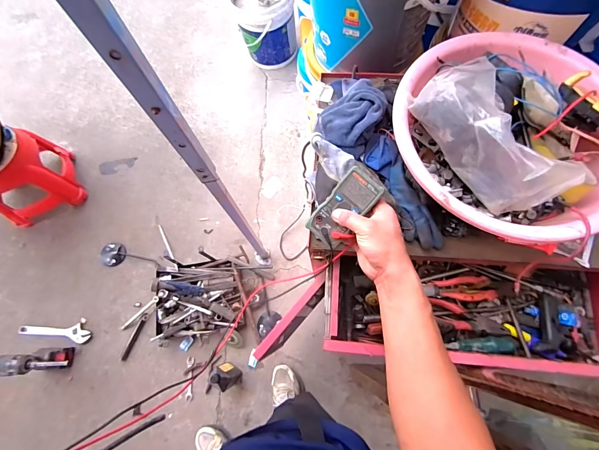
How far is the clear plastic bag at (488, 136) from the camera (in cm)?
48.0
